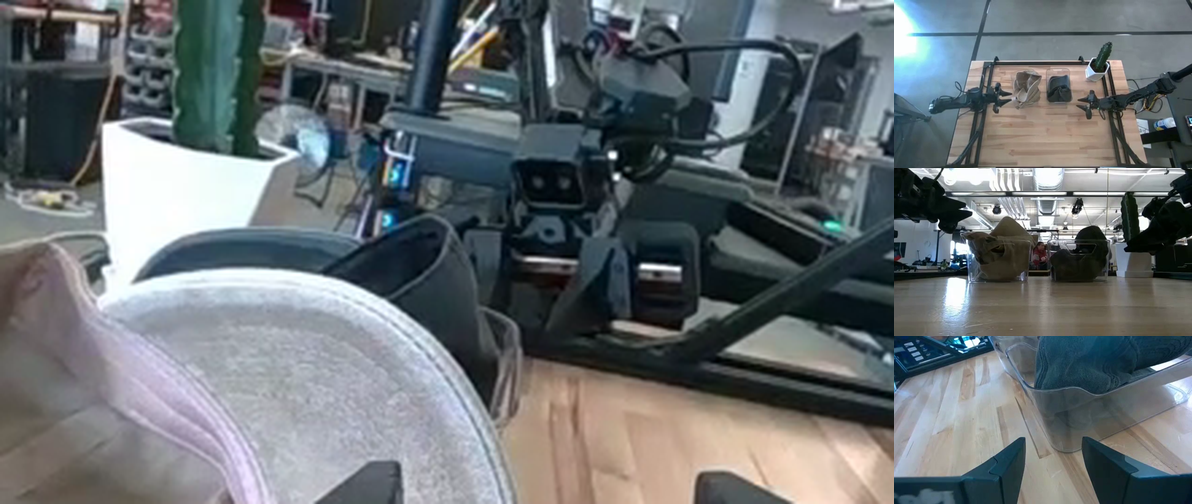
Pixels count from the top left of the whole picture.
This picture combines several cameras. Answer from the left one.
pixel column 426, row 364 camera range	199 mm
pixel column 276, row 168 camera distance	580 mm
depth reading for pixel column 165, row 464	242 mm
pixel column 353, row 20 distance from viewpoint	2931 mm
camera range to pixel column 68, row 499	232 mm
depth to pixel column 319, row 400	212 mm
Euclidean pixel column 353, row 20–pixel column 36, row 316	2790 mm
